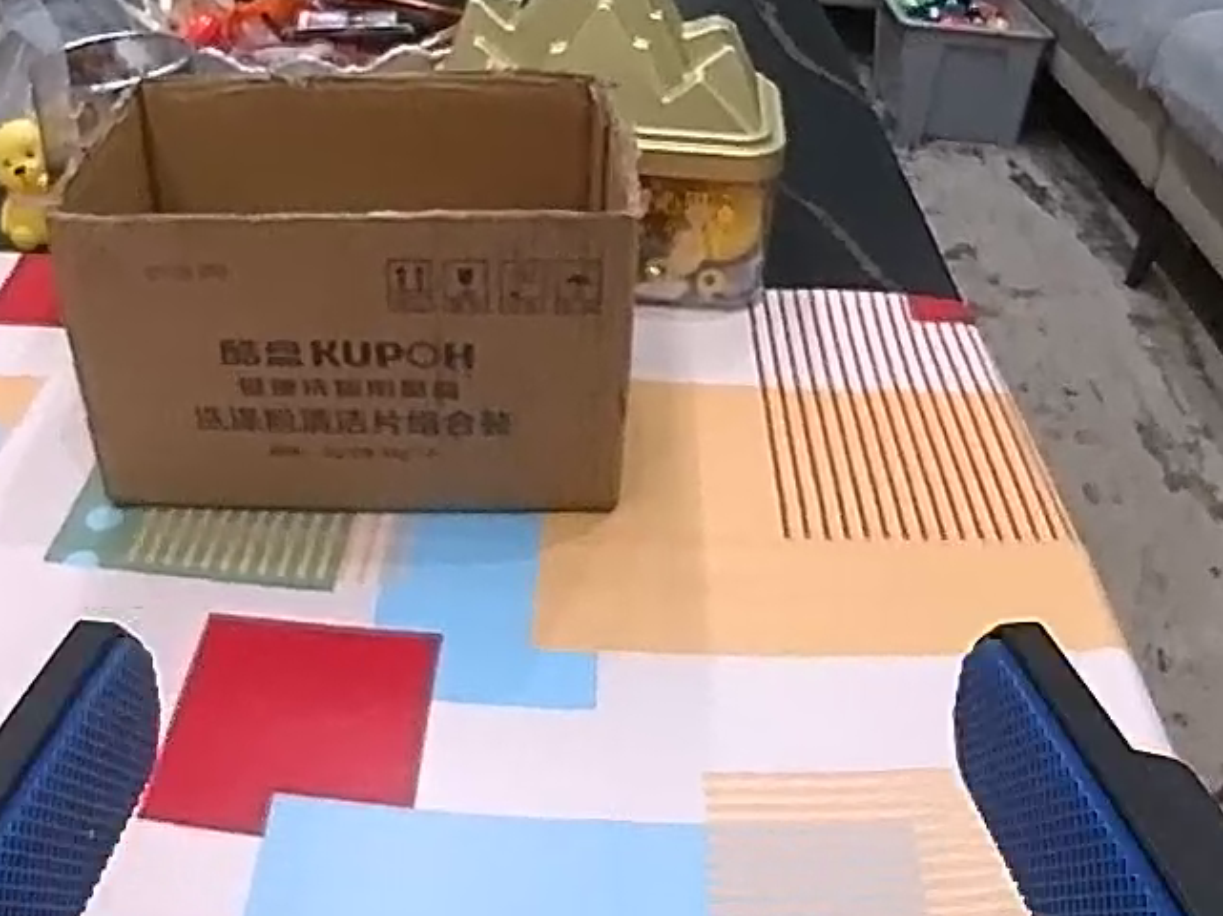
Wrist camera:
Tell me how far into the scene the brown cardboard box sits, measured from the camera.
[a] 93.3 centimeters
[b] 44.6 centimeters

[b]

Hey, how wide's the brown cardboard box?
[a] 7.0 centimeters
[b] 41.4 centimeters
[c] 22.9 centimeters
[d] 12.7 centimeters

[c]

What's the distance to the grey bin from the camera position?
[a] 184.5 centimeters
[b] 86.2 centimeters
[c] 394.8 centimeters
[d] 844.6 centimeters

[a]

